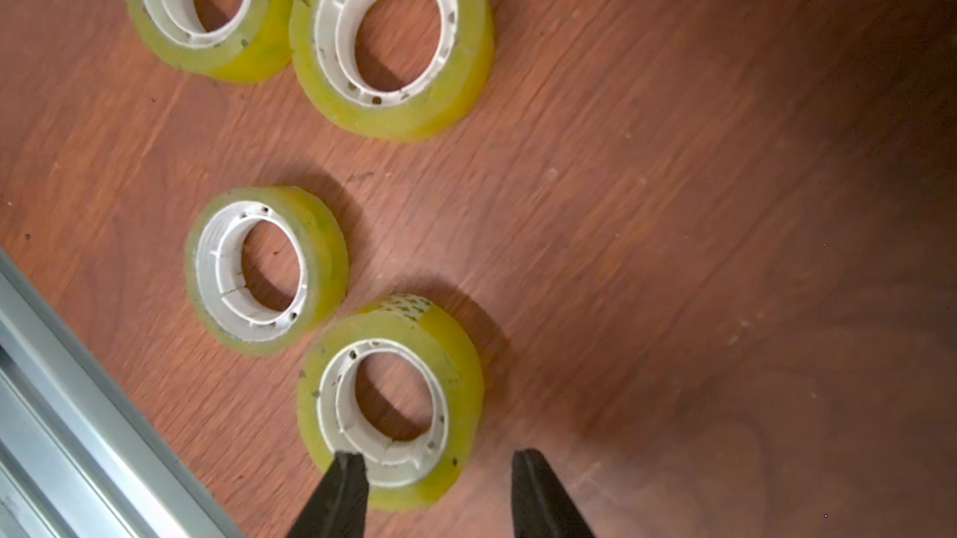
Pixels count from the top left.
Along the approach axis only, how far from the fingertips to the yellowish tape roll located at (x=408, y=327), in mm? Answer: 23 mm
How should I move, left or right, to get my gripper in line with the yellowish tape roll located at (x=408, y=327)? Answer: Left
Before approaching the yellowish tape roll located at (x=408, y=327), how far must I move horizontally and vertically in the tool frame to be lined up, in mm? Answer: 10 mm left, 21 mm up
